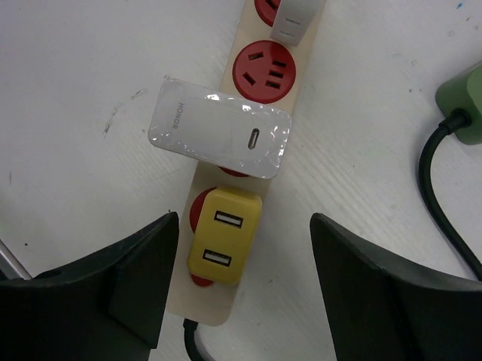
Question: From the tips of the fingers, how far forward along the approach axis is the white HONOR adapter at x=235, y=133?
Answer: about 0.006 m

Question: How far should the end effector advance along its axis to be level with the round red socket at x=263, y=68?
Answer: about 0.076 m

Question: Sighting down the gripper, is the round red socket at x=263, y=68 within 0.02 m of that line?
Answer: no

